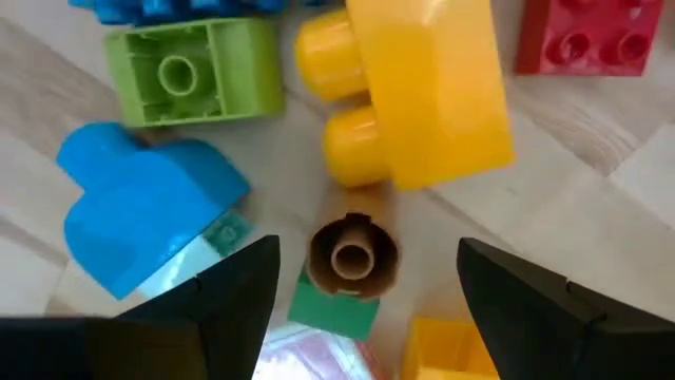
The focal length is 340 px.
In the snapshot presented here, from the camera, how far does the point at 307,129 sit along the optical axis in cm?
14.1

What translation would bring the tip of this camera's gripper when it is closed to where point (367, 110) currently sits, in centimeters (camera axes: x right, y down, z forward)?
(-0.1, -4.5, 0.1)

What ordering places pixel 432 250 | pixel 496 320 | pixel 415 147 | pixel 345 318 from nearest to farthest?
pixel 496 320 → pixel 415 147 → pixel 345 318 → pixel 432 250

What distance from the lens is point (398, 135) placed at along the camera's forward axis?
107 millimetres

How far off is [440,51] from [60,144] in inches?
6.51

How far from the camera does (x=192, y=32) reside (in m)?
0.113

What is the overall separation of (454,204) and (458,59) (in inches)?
2.54

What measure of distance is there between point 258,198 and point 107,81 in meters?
0.080

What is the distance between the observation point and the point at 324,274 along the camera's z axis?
0.116 metres

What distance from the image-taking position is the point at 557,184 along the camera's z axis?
137 mm

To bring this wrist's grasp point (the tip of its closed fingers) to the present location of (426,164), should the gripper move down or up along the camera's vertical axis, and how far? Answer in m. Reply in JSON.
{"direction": "up", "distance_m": 0.027}

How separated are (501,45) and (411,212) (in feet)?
0.235

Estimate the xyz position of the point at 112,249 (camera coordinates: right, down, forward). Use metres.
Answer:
(-0.087, 0.022, 0.131)

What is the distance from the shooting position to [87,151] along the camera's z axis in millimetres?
125

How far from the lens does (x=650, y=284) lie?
0.146 m

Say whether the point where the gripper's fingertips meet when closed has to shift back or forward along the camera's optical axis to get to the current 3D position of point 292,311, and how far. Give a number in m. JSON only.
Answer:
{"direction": "forward", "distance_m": 0.021}

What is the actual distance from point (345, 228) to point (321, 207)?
0.119 ft

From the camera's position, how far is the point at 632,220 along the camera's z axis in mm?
139

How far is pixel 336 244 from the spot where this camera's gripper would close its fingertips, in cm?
1.1

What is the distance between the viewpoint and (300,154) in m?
0.144

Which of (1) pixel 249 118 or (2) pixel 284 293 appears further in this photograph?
(2) pixel 284 293

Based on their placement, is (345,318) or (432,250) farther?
(432,250)

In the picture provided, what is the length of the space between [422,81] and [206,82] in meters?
0.075

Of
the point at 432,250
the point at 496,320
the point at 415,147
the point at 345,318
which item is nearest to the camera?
the point at 496,320

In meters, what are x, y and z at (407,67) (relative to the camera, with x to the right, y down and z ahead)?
(0.020, -0.037, 0.101)

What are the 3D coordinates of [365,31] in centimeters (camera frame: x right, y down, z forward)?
(0.8, -4.7, 9.9)
